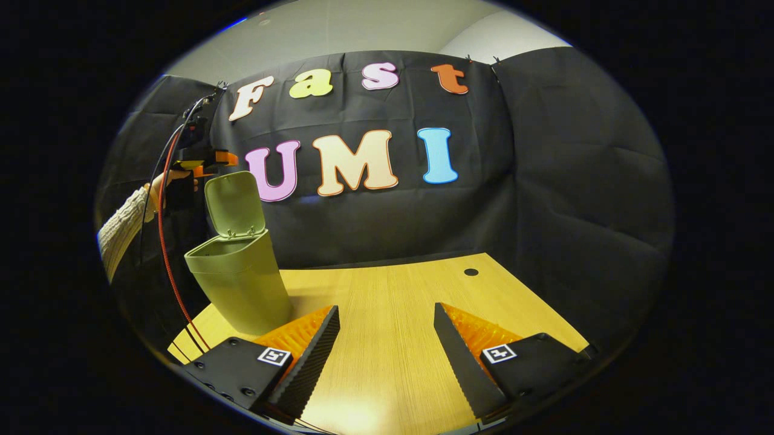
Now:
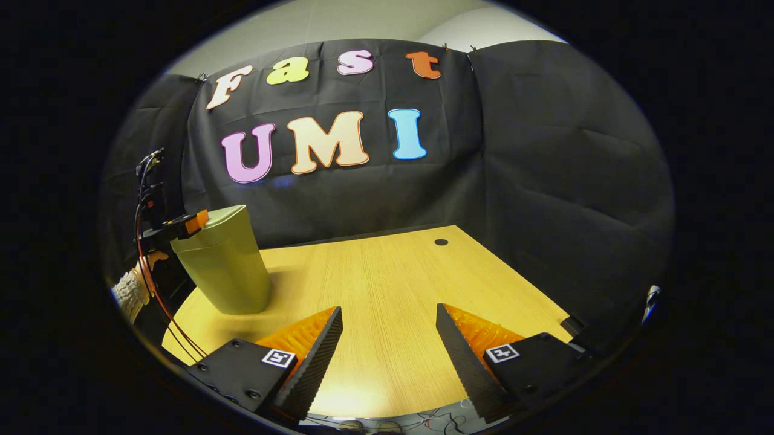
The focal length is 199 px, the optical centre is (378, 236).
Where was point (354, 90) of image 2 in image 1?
[380, 107]
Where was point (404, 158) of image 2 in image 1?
[435, 182]
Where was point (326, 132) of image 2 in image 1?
[353, 152]
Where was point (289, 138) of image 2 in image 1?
[315, 157]
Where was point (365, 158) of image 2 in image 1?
[394, 181]
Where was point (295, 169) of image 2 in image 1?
[321, 191]
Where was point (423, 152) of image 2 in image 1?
[454, 175]
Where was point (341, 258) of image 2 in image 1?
[366, 287]
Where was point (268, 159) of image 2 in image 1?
[293, 178]
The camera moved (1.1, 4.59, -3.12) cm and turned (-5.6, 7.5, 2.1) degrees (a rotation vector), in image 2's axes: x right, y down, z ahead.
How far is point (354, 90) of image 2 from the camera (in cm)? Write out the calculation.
Same point in image 1: (380, 107)
Lens distortion: too large to triangulate
Depth by eye ≈ 68.2 cm
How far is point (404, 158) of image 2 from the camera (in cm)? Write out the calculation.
Same point in image 1: (435, 182)
Lens distortion: too large to triangulate
Depth by eye ≈ 84.3 cm
